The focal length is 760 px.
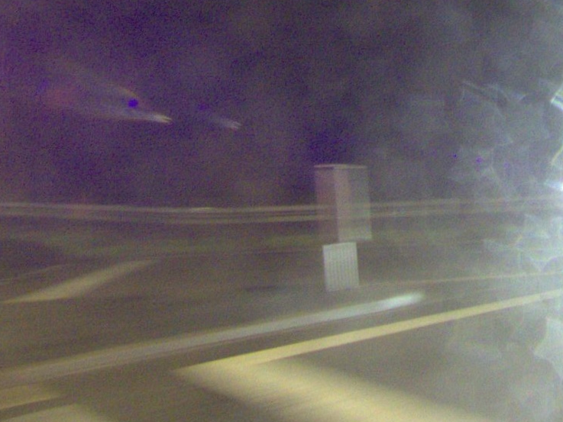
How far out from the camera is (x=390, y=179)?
2186 centimetres

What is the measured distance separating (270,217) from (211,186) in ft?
17.0

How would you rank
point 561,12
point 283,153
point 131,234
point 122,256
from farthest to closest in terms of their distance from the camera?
point 561,12 > point 283,153 > point 131,234 > point 122,256

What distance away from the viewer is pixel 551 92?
37.1 meters

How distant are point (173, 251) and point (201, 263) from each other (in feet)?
6.85

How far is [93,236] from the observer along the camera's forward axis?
1618 centimetres

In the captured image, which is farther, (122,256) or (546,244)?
(122,256)

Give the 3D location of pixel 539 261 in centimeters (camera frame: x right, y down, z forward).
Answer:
(343, 65, 981)

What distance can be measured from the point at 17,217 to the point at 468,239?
11675 millimetres

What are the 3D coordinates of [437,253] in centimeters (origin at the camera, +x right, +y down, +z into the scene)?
(246, 65, 1177)

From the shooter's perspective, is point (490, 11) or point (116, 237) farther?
point (490, 11)

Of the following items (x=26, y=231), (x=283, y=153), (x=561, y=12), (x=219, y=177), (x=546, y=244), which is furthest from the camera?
(x=561, y=12)

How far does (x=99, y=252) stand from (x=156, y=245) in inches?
39.6

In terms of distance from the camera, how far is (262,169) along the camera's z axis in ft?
73.9

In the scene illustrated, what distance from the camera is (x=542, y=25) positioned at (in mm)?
35406

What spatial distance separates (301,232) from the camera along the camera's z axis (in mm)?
20630

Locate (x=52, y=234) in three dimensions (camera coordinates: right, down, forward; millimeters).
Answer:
(-4875, 450, 17332)

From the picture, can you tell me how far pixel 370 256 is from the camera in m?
11.9

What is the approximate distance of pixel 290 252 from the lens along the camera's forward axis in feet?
46.0

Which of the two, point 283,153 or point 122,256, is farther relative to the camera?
point 283,153

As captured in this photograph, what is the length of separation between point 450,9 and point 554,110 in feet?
25.1

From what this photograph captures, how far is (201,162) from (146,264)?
31.9 ft

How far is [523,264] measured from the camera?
9.61 metres
